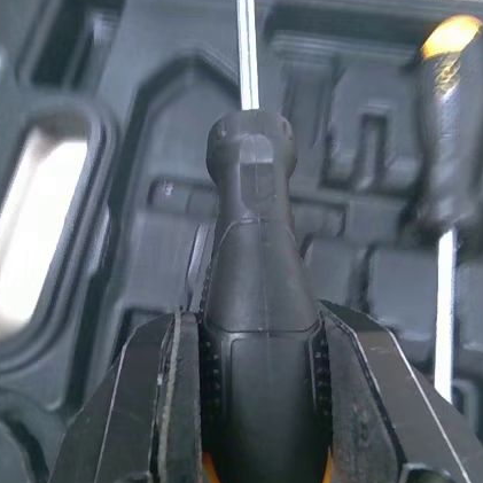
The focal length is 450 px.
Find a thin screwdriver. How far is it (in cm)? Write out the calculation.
Position in the image: (454, 78)
Endpoints: (419, 208), (475, 209)
Size in the image = √((475 − 419)² + (209 − 208)²) = 56 px
Physical size ≈ 1.8 cm
Depth = focal length × physical size / size in the image = 450 × 1.8 / 56 = 14.5 cm
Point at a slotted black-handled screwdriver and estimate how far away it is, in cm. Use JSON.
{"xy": [265, 386], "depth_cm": 7.6}
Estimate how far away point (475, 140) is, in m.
0.15
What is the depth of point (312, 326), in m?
0.08
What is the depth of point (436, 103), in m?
0.15
